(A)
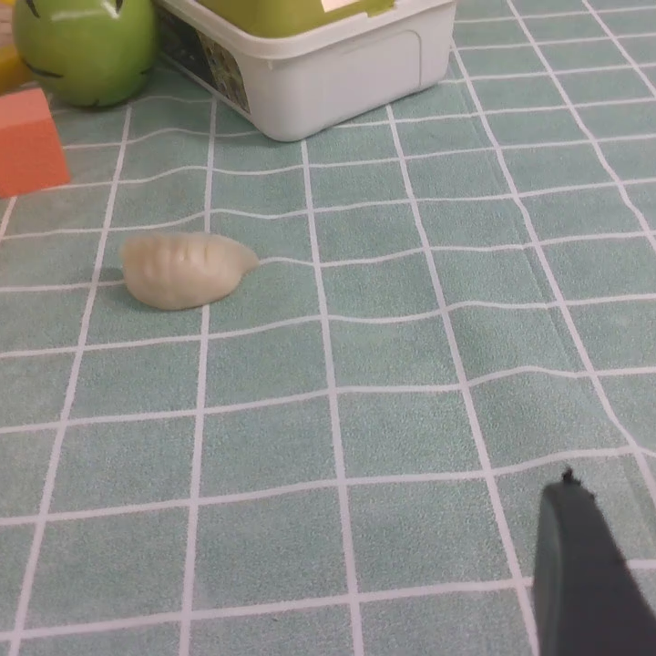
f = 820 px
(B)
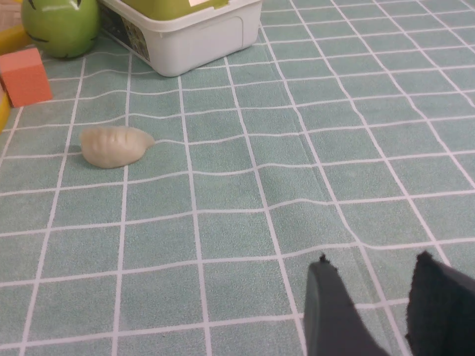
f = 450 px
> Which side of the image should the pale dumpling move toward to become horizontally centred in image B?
right
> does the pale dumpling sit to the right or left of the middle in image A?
left
